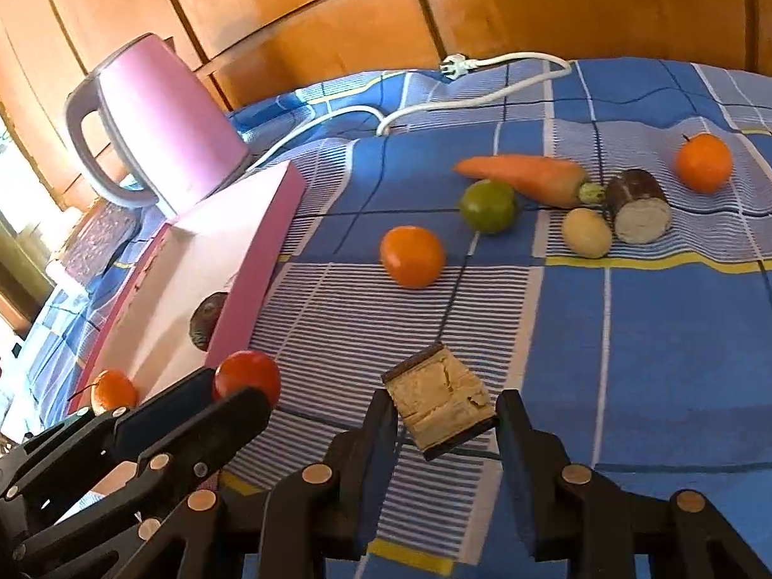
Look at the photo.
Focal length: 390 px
<question>To grasp the small orange at (413, 258), what opening width is needed, in inches?</question>
<answer>1.4</answer>
<question>The green fruit less wide than 0.6 inches? True or false?</question>
<answer>false</answer>
<question>distance from camera to the green fruit, in inches?</question>
<answer>8.6</answer>
<question>What's the camera depth reading for the carrot, in inches?</question>
<answer>8.6</answer>
